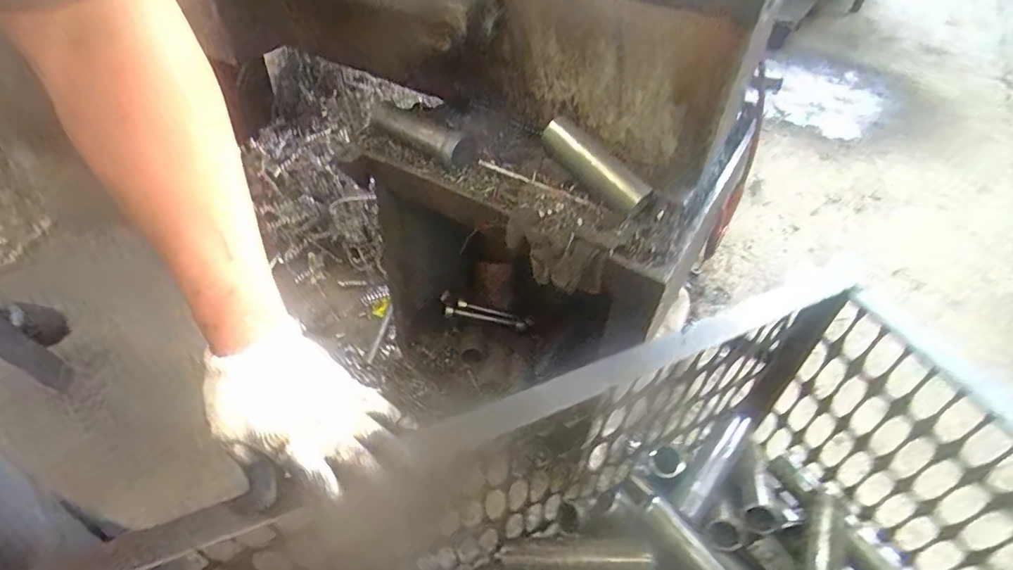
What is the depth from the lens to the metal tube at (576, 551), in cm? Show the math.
Edges: (498, 557), (655, 558)
Actual size across the view: about 19.3 cm
Size in pixels = sqrt((655 - 498)^2 + (558 - 557)^2) = 157 px
Focal length: about 520 px
Depth = focal length * actual size / size in pixels = 520 * 19.3 / 157 = 63.9 cm
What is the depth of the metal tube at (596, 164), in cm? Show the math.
Edges: (546, 126), (639, 204)
Actual size across the view: about 16.6 cm
Size in pixels = sqrt((639 - 546)^2 + (204 - 126)^2) = 121 px
Depth = focal length * actual size / size in pixels = 520 * 16.6 / 121 = 71.3 cm
